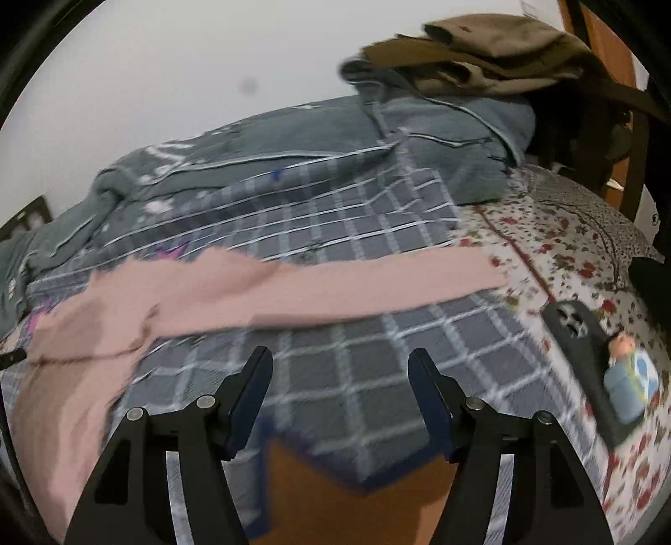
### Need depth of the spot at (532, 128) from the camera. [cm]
33.9 centimetres.

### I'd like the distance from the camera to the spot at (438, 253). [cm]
27.1 centimetres.

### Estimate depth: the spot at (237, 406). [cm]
7.1 centimetres.

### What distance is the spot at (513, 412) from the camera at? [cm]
11.5 centimetres.

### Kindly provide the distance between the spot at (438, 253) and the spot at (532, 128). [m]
0.403 metres.

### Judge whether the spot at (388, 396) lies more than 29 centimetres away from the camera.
No.

